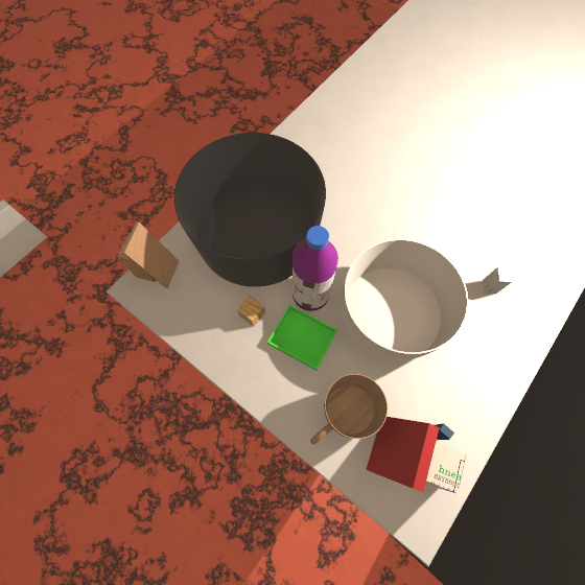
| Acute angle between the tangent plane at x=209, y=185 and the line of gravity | 4° |
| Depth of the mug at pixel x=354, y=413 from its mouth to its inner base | 3 inches |
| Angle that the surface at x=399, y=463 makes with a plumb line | 25° |
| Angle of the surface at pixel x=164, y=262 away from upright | 15° |
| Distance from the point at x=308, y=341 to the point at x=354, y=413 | 6 inches |
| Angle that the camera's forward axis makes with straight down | 21° |
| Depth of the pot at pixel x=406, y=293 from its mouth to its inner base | 4 inches |
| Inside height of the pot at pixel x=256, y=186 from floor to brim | 5 inches |
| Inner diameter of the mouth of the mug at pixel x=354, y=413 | 4 inches |
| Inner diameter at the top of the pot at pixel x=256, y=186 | 10 inches |
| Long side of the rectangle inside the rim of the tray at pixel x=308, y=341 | 4 inches |
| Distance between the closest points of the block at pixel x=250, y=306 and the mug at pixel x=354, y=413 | 7 inches |
